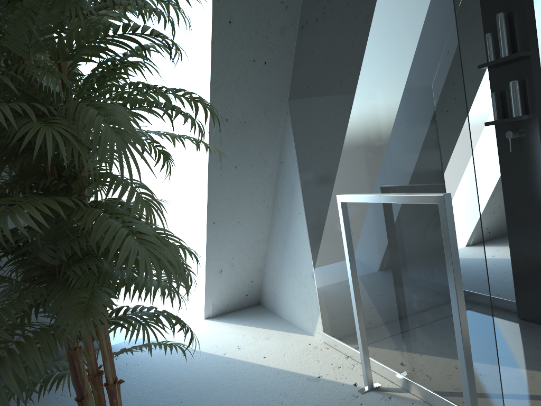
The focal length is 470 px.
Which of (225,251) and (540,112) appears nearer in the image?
(540,112)

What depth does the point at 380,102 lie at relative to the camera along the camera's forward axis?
71.4 inches

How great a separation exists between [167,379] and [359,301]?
1160mm

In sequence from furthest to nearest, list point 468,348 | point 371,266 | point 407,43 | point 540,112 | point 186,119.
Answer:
1. point 540,112
2. point 371,266
3. point 407,43
4. point 468,348
5. point 186,119

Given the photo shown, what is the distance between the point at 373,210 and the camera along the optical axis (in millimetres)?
1984

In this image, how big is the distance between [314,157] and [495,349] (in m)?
1.23

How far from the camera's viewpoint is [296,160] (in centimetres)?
257

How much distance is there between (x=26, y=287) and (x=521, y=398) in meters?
1.78

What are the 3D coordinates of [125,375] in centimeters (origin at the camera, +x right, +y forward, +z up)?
(-81, 263, -97)

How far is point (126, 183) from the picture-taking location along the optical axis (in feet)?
3.87

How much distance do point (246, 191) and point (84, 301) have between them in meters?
1.71

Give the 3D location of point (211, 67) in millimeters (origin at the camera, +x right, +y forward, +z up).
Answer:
(-285, 2245, 649)

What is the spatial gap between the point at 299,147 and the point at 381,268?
0.83 metres

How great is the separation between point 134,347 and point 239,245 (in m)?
1.59

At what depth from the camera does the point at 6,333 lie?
975 millimetres

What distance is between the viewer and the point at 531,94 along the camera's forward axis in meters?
2.25

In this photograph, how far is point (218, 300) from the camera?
3350 mm

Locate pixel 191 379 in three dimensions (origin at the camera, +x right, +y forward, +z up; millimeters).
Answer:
(-410, 2432, -917)

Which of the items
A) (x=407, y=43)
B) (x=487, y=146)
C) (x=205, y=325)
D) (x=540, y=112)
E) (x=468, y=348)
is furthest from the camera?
(x=205, y=325)

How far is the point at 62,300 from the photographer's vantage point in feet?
3.84

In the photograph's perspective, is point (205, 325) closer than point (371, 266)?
No

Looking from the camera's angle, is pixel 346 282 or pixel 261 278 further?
pixel 261 278

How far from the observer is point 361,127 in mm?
1954
